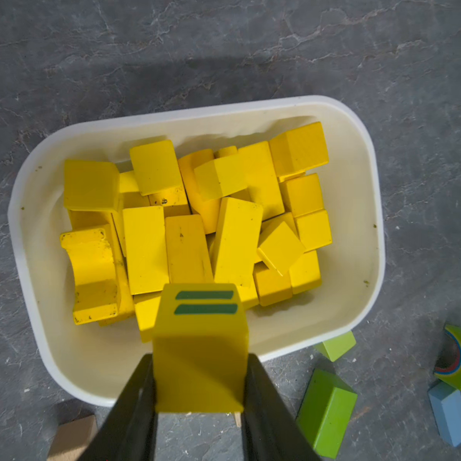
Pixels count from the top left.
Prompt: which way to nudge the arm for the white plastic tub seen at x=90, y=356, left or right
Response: left

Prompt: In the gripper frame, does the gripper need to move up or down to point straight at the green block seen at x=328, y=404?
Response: down

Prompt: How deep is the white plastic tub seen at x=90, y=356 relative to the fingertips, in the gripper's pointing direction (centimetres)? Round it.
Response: 6 cm

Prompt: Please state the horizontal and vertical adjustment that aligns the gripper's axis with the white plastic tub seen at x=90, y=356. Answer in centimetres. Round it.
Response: left: 7 cm, down: 7 cm

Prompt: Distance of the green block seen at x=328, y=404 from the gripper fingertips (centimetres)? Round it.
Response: 21 cm

